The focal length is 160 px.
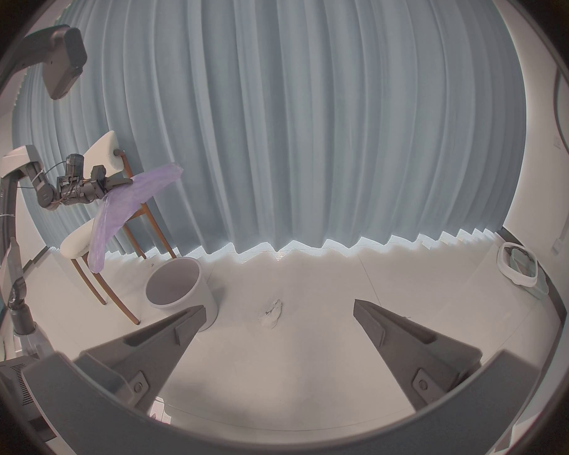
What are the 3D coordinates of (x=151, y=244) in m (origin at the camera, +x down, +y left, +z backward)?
(0.109, 0.846, -0.835)

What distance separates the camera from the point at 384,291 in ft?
1.985

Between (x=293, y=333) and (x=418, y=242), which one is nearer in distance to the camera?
(x=293, y=333)

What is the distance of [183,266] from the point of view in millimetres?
566

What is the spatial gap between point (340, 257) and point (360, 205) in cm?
27.7

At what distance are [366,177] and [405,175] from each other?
0.696 feet

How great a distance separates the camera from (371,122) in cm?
52.3

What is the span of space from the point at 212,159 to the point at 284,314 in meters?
0.701

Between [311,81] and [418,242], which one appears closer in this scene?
[311,81]

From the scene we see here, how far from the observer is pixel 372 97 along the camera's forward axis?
46.2cm

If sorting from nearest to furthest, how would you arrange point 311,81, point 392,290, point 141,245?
point 311,81
point 392,290
point 141,245

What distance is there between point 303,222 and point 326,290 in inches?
13.54

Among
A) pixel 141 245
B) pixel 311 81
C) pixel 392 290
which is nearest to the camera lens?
pixel 311 81

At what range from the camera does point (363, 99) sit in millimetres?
469

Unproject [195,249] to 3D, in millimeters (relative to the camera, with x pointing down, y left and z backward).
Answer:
(127, 524, -868)

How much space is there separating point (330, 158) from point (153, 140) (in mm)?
819

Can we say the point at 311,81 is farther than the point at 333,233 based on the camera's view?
No

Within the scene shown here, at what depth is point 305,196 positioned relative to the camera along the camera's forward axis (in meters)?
0.723

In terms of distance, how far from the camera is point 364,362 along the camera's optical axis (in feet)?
1.275

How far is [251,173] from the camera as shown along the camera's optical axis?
716 millimetres

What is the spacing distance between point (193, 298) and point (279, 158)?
0.610m

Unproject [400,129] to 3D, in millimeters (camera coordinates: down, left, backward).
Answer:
(-416, -494, -524)

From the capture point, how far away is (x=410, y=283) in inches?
24.13
